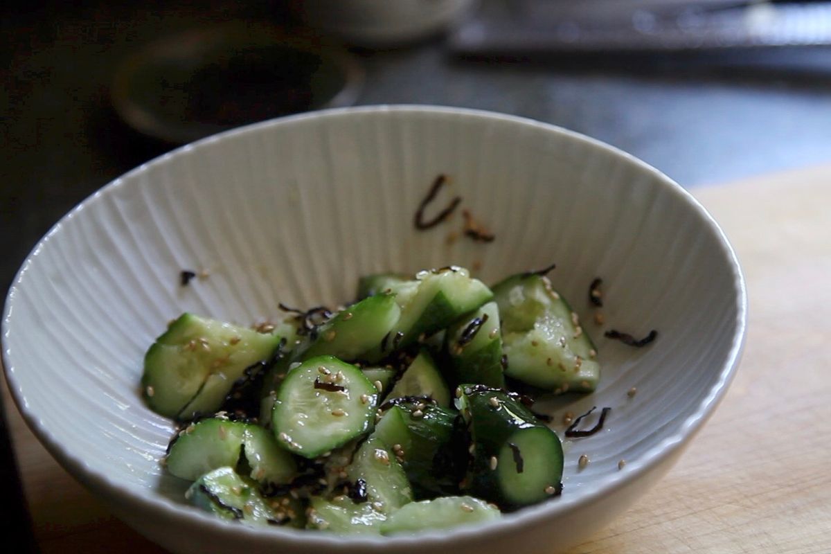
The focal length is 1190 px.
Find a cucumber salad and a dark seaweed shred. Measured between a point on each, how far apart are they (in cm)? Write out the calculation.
Cucumber salad: pixel (374, 403), depth ≈ 28.5 cm
Dark seaweed shred: pixel (429, 199), depth ≈ 35.6 cm
Difference across the image ≈ 5.5 cm
Depth difference = 35.6 - 28.5 = 7.1 cm
Distance = √(difference across the image² + depth difference²) = √(5.5² + 7.1²) = 9.0 cm
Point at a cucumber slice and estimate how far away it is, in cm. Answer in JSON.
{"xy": [199, 365], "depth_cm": 30.7}
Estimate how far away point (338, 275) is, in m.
0.360
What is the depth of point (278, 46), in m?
0.528
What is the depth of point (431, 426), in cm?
28.2
